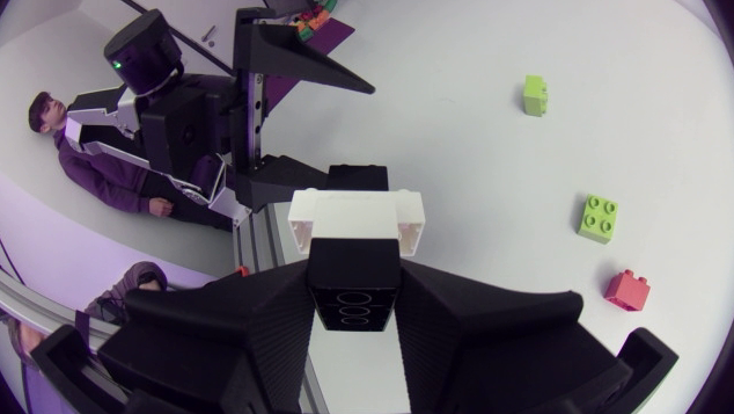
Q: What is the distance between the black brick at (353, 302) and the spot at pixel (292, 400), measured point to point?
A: From the black brick at (353, 302) to the spot at pixel (292, 400) it is 4.4 cm.
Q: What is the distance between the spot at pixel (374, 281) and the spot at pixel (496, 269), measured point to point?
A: From the spot at pixel (374, 281) to the spot at pixel (496, 269) it is 16.6 cm.
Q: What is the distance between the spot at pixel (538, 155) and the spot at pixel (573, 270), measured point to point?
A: From the spot at pixel (538, 155) to the spot at pixel (573, 270) it is 11.4 cm.
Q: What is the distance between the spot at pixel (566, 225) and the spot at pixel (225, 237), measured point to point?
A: From the spot at pixel (566, 225) to the spot at pixel (225, 237) it is 167.1 cm.
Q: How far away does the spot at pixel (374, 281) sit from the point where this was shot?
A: The depth of the spot at pixel (374, 281) is 8.8 cm.
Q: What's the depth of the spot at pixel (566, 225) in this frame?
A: From the lens, the spot at pixel (566, 225) is about 18.1 cm away.
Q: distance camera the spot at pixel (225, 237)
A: The range from the camera to the spot at pixel (225, 237) is 146.7 cm.
